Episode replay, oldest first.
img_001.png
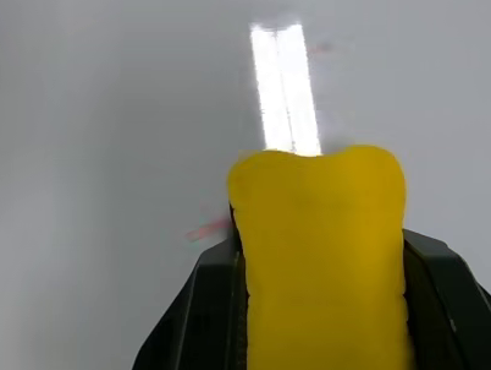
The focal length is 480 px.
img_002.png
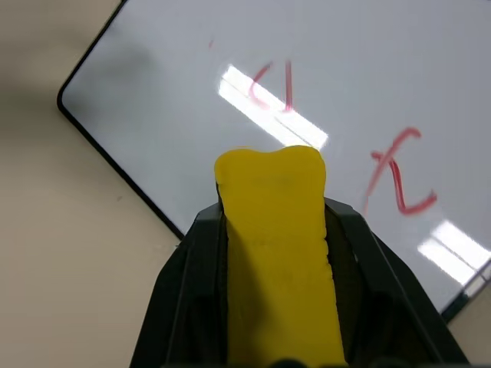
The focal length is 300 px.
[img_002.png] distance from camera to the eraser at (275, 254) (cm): 8
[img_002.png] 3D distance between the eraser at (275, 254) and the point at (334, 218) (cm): 2
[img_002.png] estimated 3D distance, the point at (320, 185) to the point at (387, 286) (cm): 3
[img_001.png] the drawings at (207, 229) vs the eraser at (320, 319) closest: eraser
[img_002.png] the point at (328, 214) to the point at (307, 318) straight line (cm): 3
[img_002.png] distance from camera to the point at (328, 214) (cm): 9
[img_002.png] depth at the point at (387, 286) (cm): 6
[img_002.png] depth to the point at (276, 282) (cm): 8
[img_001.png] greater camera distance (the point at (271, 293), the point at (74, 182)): point at (74, 182)
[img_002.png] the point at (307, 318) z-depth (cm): 7
